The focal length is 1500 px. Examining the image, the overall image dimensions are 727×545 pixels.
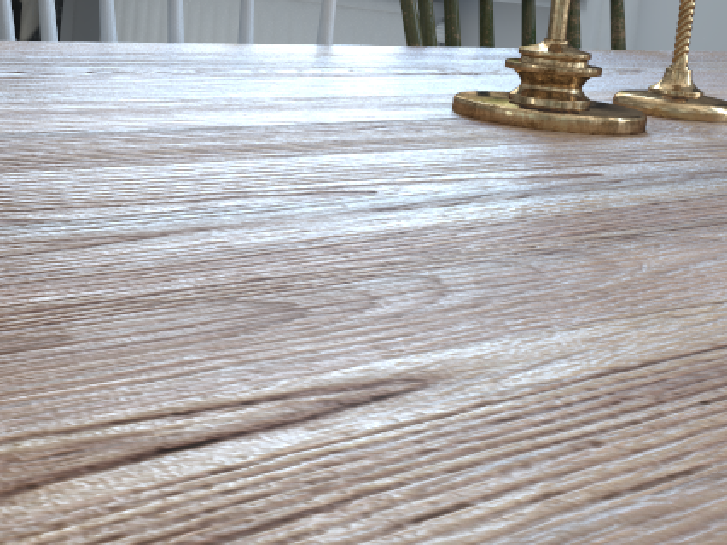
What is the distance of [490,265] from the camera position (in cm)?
48

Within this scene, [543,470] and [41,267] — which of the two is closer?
[543,470]

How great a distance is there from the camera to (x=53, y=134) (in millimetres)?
662

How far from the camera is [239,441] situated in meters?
0.29

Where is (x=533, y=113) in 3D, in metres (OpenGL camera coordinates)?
(0.10, 0.09, -0.87)

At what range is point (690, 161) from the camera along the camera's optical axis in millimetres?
794

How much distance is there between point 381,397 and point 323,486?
0.20 feet

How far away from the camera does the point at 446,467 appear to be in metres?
0.29

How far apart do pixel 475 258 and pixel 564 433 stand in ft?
0.57

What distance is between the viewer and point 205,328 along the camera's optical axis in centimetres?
37

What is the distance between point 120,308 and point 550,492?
14 centimetres

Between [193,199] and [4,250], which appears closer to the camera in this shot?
[4,250]

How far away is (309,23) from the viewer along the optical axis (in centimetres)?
305

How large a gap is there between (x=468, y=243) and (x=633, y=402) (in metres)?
0.17

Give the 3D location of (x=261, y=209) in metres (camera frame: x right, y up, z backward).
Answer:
(-0.04, 0.02, -0.54)

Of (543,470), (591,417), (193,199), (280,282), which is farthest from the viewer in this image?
(193,199)

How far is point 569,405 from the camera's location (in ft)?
1.12

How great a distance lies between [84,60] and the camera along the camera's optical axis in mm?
973

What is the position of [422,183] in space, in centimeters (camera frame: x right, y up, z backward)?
(2, 4, -63)

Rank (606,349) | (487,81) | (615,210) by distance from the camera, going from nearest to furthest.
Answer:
(606,349) < (615,210) < (487,81)

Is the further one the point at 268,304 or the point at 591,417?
the point at 268,304

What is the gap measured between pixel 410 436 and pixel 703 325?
151 millimetres

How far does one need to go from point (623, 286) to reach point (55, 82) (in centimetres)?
46
